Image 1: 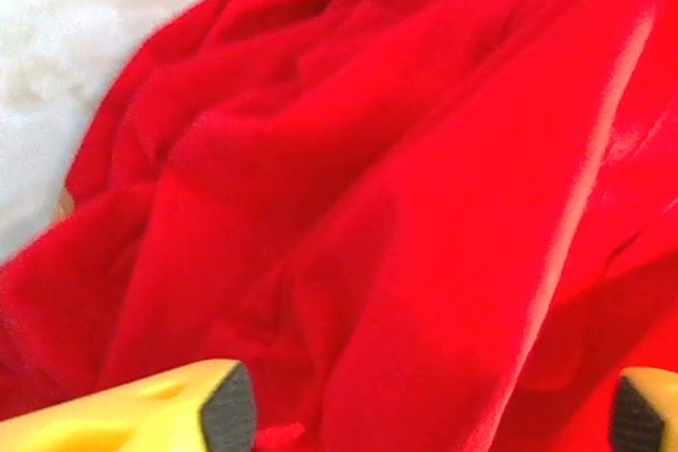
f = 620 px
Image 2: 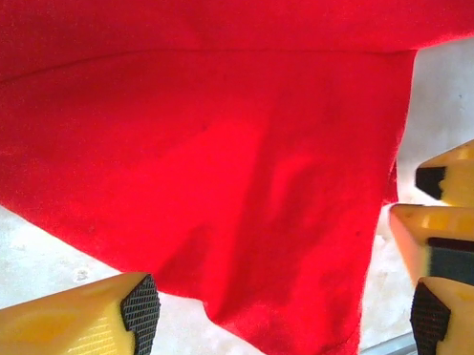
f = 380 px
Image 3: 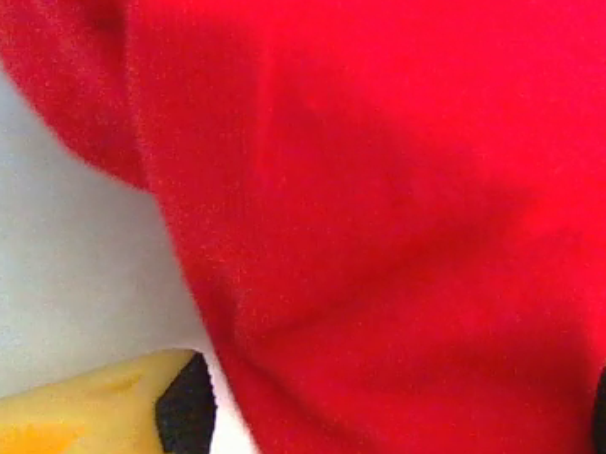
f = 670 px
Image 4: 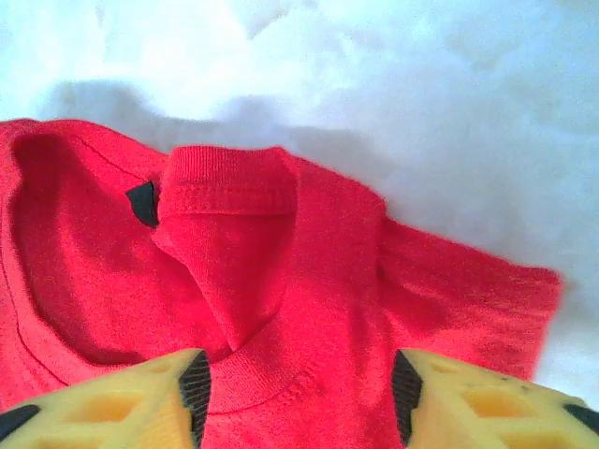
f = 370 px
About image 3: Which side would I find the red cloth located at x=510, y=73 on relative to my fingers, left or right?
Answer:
Right.
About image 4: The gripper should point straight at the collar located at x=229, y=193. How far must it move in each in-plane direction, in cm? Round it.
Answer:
2 cm to the left, 3 cm up.
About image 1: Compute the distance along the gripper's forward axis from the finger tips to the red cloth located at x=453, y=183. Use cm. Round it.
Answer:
Around 3 cm.
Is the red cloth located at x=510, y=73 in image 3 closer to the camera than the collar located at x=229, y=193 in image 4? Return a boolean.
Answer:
True
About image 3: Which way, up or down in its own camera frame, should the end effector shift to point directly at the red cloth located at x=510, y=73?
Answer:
Up.
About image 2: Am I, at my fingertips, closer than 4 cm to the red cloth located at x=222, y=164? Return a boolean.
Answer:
False
